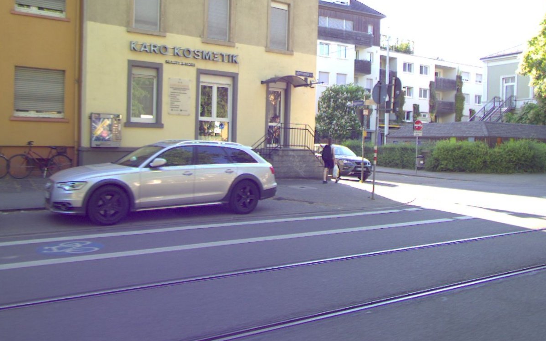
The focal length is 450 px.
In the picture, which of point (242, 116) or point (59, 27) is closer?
point (59, 27)

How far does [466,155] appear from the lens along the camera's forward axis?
26.6 meters

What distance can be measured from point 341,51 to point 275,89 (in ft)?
94.6

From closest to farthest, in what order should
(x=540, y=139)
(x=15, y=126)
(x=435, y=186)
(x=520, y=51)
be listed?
1. (x=15, y=126)
2. (x=435, y=186)
3. (x=540, y=139)
4. (x=520, y=51)

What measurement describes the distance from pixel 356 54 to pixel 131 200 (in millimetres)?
43527

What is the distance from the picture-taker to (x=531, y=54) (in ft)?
114

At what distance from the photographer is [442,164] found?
2754cm

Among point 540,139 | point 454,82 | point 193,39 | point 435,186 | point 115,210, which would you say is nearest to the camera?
point 115,210

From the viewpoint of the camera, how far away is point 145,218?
8.32 meters

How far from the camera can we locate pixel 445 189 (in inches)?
611

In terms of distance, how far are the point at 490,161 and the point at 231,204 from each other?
69.7 ft

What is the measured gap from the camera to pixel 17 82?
13173 millimetres

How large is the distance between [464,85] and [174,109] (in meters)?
55.4

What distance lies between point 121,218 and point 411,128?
21.9 metres

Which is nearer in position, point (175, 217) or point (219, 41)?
point (175, 217)

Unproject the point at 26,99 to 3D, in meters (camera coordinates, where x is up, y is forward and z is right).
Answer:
(2.11, 13.37, -7.65)

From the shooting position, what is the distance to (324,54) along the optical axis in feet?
147

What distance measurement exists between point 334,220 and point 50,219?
17.1 ft

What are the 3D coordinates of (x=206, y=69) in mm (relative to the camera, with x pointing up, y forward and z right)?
(3474, 15718, -2383)

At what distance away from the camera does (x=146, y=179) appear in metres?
8.30

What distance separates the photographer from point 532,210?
10.8 m

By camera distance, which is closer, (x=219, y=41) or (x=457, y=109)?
(x=219, y=41)

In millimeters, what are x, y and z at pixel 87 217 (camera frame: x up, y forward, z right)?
(-813, 8043, -3400)
